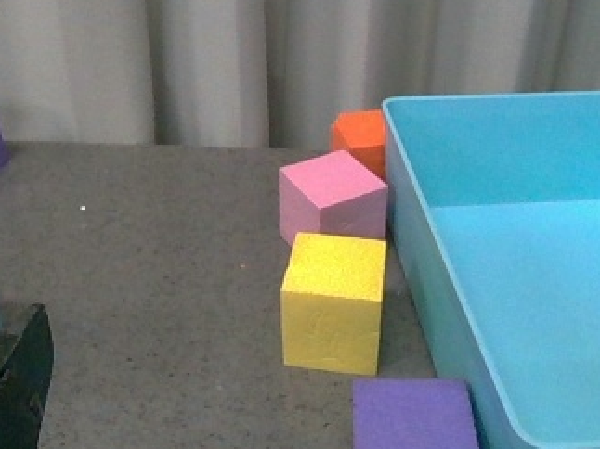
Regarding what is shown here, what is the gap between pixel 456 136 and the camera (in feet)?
1.918

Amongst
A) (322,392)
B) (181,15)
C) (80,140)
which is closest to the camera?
(322,392)

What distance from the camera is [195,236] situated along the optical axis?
1.914ft

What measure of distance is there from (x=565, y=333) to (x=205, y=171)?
0.330 metres

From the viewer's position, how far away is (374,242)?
1.541ft

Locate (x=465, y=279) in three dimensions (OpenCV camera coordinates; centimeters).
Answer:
(11.9, 3.8, 54.1)

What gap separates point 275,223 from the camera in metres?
0.598

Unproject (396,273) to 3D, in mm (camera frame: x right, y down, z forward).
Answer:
(70, 35, 545)

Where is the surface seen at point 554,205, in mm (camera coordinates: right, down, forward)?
(211, -17, 620)

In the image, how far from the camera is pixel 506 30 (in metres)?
0.647

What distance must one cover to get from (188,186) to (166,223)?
2.23 inches

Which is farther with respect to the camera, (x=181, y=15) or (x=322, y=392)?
(x=181, y=15)

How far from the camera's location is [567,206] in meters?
0.617

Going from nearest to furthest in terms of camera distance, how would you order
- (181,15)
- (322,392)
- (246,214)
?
1. (322,392)
2. (246,214)
3. (181,15)

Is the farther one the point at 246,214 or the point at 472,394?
the point at 246,214

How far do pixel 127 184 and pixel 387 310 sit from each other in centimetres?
26.5

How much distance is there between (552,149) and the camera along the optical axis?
59.9 cm

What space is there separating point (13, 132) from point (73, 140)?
66mm

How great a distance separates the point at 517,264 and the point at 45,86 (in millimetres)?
450

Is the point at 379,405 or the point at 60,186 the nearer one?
the point at 379,405

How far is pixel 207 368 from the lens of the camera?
47.0 centimetres

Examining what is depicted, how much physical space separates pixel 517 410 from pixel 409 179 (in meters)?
0.151

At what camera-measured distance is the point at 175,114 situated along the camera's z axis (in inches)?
28.32
